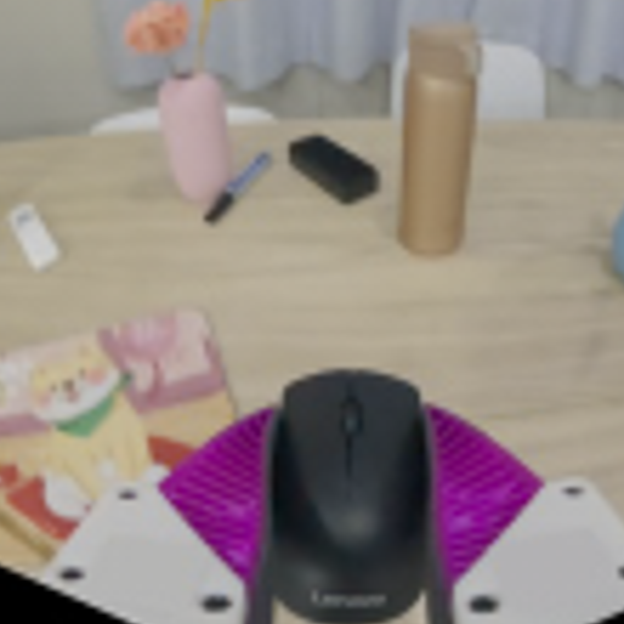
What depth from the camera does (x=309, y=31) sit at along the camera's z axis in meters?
0.94

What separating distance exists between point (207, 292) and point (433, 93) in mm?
265

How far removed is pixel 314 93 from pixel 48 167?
0.67 meters

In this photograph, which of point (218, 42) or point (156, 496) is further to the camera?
point (218, 42)

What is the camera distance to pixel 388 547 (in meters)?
0.11

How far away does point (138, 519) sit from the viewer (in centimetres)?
9.5

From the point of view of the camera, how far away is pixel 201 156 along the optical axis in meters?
0.50

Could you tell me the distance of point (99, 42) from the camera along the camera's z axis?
38.73 inches

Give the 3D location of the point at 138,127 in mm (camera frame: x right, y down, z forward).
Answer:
(-283, -282, 721)

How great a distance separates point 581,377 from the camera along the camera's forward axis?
35.6 cm

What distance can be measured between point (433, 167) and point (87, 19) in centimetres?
100.7

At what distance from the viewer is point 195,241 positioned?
1.665 ft

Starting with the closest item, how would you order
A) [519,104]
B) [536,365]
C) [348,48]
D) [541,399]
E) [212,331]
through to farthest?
[541,399] < [536,365] < [212,331] < [348,48] < [519,104]

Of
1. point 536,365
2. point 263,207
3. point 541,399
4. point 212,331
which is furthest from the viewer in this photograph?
point 263,207

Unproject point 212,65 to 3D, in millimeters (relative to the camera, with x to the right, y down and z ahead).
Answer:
(-231, -530, 982)

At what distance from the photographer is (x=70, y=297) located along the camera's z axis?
1.490 feet

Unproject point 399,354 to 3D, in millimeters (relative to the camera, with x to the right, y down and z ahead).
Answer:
(69, 35, 391)

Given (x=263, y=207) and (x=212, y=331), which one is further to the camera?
(x=263, y=207)

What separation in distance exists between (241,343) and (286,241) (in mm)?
136

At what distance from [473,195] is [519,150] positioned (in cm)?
14.4

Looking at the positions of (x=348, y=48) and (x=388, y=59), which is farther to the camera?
(x=388, y=59)

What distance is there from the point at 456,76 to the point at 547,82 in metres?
0.90

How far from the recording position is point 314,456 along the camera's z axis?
0.13 meters
